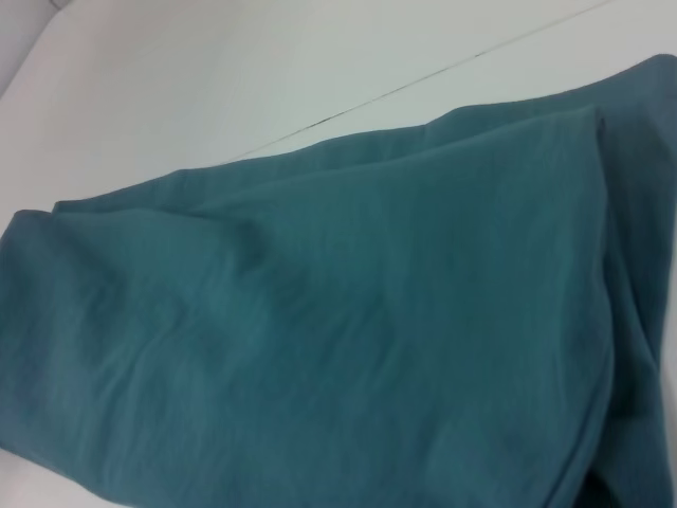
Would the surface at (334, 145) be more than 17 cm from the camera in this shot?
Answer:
Yes
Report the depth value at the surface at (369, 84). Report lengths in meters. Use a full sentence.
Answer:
The camera sees the surface at (369, 84) at a depth of 0.428 m.
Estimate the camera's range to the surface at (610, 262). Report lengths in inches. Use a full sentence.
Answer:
The depth of the surface at (610, 262) is 9.8 in.
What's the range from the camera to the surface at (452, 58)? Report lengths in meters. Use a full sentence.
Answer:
The camera is separated from the surface at (452, 58) by 0.391 m.
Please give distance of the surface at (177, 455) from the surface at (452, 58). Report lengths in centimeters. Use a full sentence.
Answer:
The surface at (177, 455) and the surface at (452, 58) sit about 27.3 cm from each other.
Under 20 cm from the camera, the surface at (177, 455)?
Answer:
No
